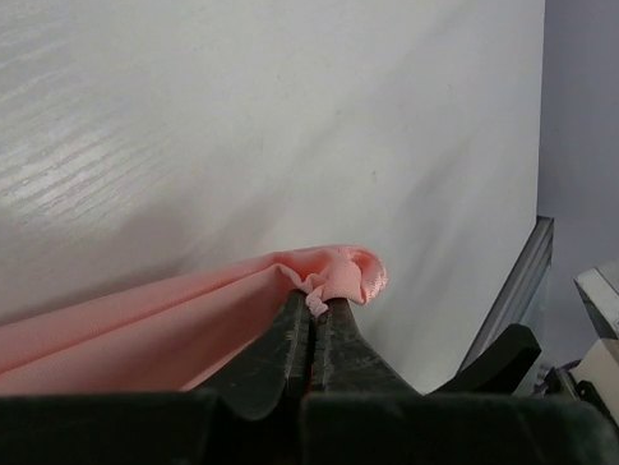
The camera is separated from the spot at column 93, row 24 by twelve centimetres.
The depth of the spot at column 203, row 36 is fifteen centimetres.
Comparing how far the spot at column 151, row 51 and the spot at column 382, row 363 are from the camera, the nearer is the spot at column 382, row 363.
The spot at column 55, row 148 appears at a camera distance of twelve centimetres.
Seen from the camera, the spot at column 294, row 76 lies at a depth of eighteen centimetres.
The segment joining the spot at column 382, row 363 and the spot at column 203, row 36 has a length of eleven centimetres.
In the real scene, the spot at column 93, row 24 and the spot at column 294, row 76 are separated by eight centimetres, point to point.
Looking through the camera, the spot at column 461, row 159 is about thirty-three centimetres away.
